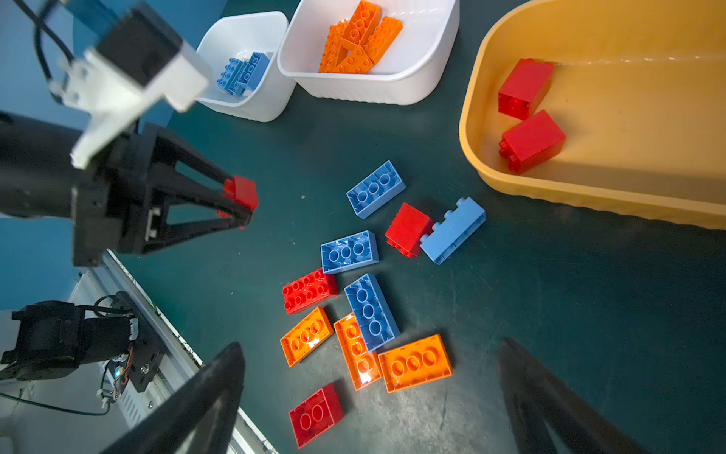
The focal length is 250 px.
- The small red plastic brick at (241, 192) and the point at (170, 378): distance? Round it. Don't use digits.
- thirty-six centimetres
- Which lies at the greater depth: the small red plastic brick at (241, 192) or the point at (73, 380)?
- the point at (73, 380)
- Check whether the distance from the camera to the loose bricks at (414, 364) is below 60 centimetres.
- yes
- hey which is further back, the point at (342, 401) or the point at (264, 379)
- the point at (264, 379)
